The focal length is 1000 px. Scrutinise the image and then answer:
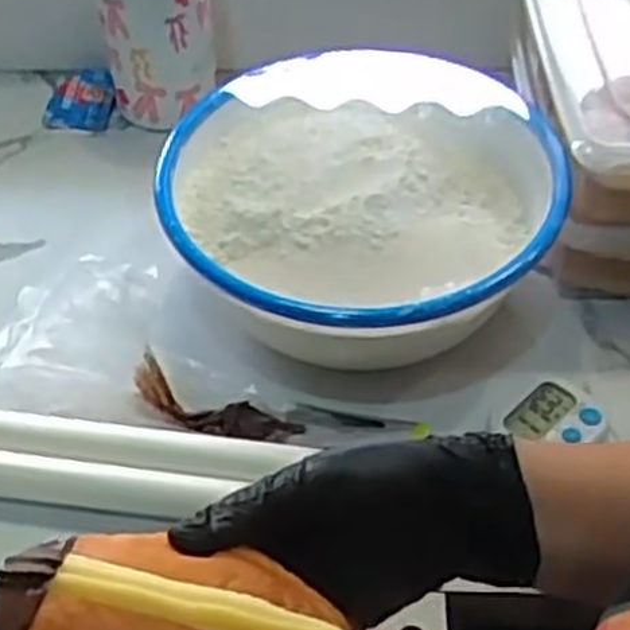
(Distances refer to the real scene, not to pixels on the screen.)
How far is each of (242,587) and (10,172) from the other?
0.56 m

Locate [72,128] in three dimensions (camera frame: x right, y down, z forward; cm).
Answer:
(-20.4, -15.7, 83.5)

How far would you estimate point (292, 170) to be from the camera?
655 millimetres

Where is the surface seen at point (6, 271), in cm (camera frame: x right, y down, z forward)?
(-22.4, -3.2, 72.0)

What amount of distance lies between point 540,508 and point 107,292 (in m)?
0.34

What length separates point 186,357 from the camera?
0.64 meters

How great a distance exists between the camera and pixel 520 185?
696 millimetres

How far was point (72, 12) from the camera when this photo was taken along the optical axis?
83.6cm

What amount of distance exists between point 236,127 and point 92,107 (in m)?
0.21

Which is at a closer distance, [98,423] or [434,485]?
[434,485]

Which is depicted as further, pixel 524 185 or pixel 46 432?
pixel 524 185

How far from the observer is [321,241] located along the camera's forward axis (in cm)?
61.9

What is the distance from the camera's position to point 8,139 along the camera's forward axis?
0.83 metres

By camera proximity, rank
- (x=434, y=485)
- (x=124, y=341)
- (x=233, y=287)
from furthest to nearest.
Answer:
1. (x=124, y=341)
2. (x=233, y=287)
3. (x=434, y=485)

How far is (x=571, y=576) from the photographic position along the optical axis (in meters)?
0.40

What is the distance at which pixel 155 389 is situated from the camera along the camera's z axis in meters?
0.63

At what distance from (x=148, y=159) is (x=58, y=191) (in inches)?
3.11

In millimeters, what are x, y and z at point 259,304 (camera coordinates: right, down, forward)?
(-32, -6, 569)

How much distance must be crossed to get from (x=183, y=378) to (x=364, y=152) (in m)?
0.19

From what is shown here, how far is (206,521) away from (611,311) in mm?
417

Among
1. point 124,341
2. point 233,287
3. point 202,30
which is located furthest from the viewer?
point 202,30

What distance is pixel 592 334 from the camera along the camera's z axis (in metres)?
0.67

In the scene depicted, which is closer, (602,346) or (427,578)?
(427,578)
